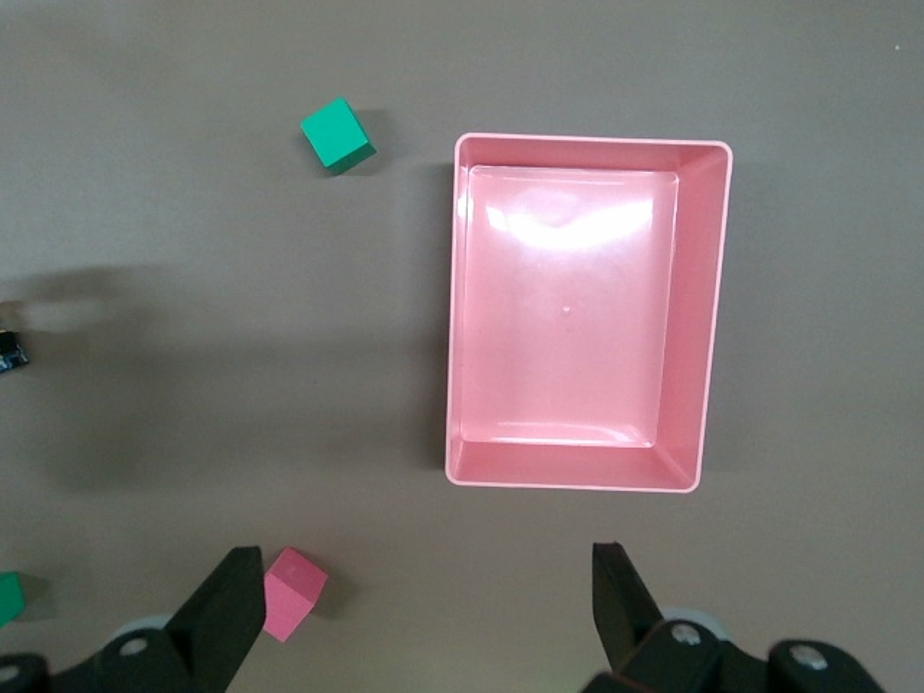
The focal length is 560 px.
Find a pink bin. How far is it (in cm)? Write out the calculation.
Position in the image: (709, 288)
Edges: (579, 488), (593, 139)
Span in the image = √((593 - 579)² + (488 - 139)²) = 349 px
True span ≈ 32.1 cm
Depth = focal length · true span / span in the image = 560 · 32.1 / 349 = 51.5 cm
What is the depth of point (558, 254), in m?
0.592
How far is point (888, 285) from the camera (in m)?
0.587
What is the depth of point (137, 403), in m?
0.626
